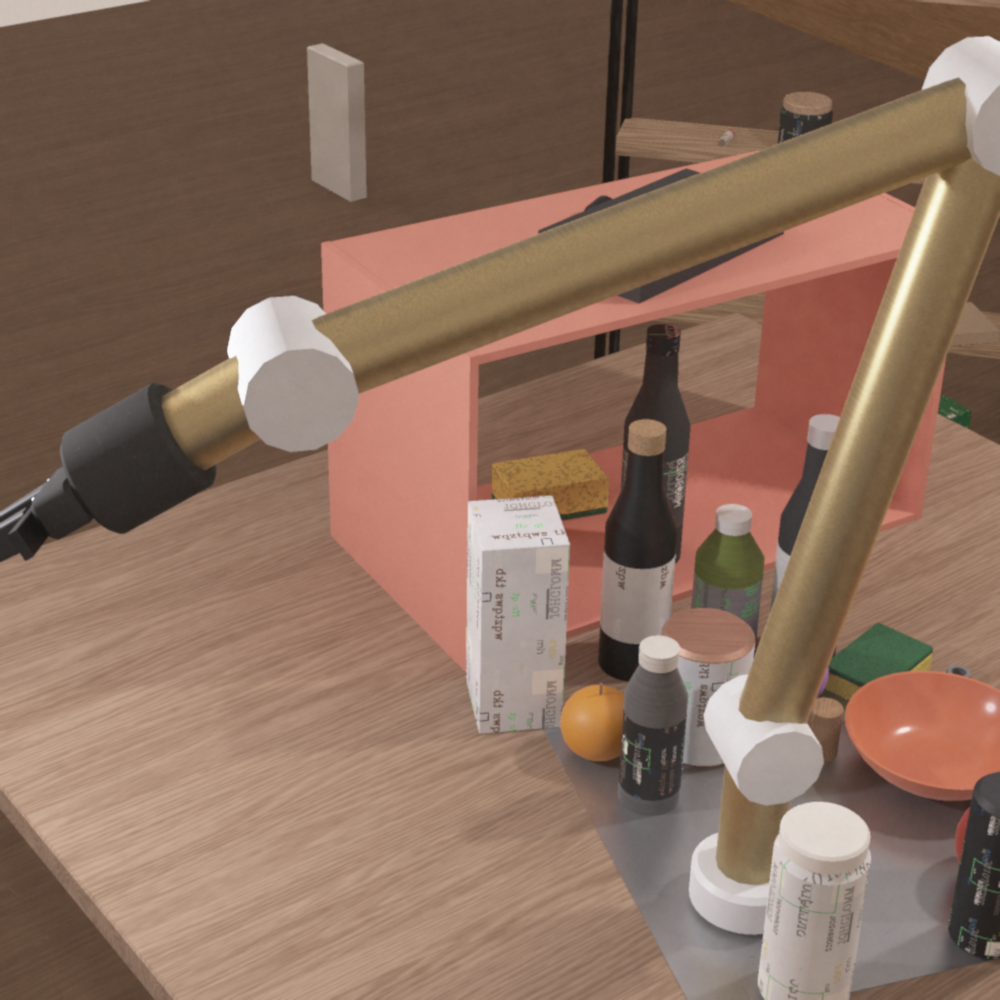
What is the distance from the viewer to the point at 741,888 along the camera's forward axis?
4.440 feet

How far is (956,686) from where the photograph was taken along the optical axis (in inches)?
61.80

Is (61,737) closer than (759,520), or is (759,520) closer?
(61,737)

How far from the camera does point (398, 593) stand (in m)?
1.715

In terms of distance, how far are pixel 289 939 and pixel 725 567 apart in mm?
488

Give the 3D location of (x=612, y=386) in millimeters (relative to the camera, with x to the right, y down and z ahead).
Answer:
(124, -125, 2099)

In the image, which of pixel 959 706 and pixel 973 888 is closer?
pixel 973 888

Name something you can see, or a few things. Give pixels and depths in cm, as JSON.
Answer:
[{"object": "box", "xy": [516, 613], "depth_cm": 150.2}, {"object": "bowl", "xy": [927, 731], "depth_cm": 156.4}]

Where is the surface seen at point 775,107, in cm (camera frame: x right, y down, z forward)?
(74.5, -106.1, 513.1)

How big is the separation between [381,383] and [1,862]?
5.413 feet

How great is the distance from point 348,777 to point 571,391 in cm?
69.9

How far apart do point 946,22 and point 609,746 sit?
4.173m

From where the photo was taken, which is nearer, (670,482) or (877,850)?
(877,850)

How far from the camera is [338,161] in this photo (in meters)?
4.477

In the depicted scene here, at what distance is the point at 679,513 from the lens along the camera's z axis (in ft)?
5.724

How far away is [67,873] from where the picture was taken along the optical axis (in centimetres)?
141.5

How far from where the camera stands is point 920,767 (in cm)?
152.4

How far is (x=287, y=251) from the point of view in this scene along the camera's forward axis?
4.239 meters
